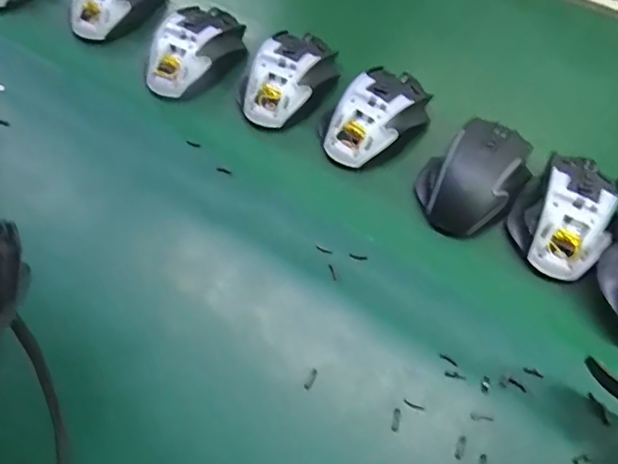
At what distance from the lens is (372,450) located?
12.47 inches

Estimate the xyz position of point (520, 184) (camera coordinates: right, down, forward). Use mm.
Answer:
(173, -39, 417)

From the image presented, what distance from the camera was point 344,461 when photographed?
31.3cm

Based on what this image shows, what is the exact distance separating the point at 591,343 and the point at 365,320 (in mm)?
162

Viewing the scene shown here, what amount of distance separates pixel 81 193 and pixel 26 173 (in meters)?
0.056

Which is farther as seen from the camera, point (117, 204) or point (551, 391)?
point (117, 204)

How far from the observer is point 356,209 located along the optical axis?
1.346 ft

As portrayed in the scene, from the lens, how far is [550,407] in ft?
1.087

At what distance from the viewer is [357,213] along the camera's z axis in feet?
1.335

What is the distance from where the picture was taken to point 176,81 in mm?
467

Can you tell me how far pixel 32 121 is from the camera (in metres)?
0.474

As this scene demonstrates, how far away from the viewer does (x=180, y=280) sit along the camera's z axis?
0.388 meters

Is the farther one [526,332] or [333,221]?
[333,221]

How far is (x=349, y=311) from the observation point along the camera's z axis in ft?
1.193

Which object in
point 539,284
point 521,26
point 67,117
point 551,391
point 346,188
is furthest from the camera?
point 521,26

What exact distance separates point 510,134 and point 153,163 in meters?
0.304

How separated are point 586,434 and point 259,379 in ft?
0.696

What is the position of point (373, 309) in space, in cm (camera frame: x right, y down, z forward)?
(4.6, 5.5, 36.4)

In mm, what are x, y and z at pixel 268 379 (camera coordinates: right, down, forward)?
(-27, 98, 339)

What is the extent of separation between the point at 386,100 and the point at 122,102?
0.791 ft

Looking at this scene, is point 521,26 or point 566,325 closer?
point 566,325

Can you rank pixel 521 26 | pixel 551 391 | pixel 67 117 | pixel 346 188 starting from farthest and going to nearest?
pixel 521 26 → pixel 67 117 → pixel 346 188 → pixel 551 391

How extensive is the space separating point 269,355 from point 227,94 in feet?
0.842
